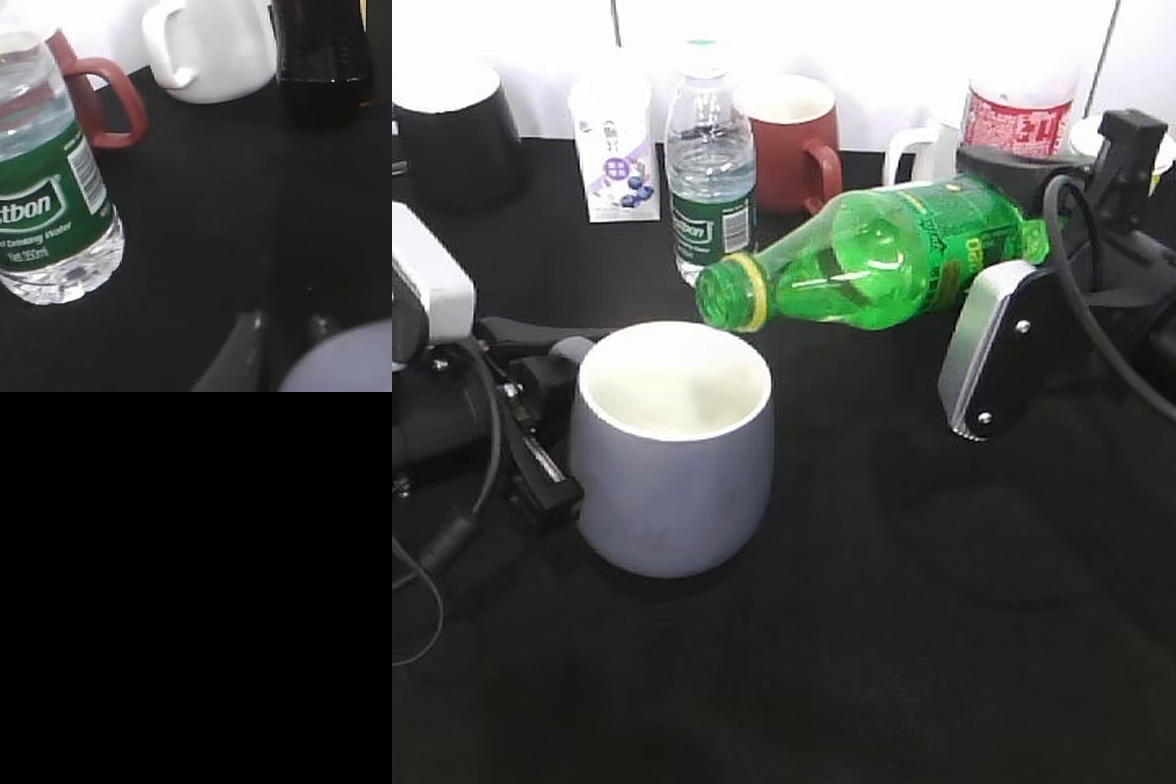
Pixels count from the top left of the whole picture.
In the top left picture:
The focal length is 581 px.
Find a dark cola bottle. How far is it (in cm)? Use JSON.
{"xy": [318, 20], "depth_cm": 33.2}
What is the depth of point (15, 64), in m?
0.219
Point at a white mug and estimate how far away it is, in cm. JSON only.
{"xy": [212, 34], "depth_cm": 39.9}
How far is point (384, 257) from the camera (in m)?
0.255
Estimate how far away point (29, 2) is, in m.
0.425
